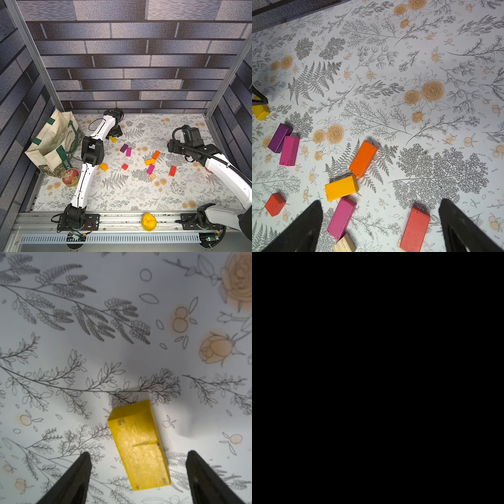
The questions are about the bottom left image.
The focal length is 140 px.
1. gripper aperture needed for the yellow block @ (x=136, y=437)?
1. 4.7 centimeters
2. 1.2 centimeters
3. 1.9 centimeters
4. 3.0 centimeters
4
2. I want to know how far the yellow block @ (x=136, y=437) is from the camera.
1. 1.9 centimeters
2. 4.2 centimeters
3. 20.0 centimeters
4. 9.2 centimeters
4
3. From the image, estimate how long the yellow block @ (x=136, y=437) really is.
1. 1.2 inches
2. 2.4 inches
2
